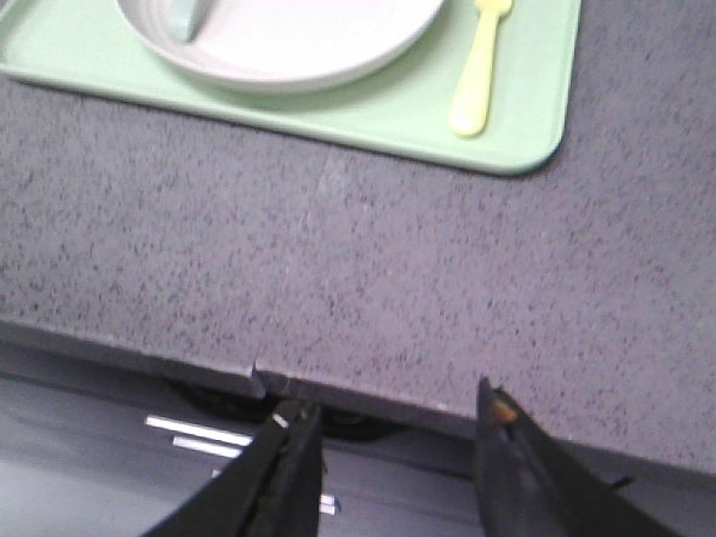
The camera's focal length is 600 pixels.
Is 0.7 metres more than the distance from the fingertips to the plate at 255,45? yes
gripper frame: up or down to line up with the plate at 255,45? up
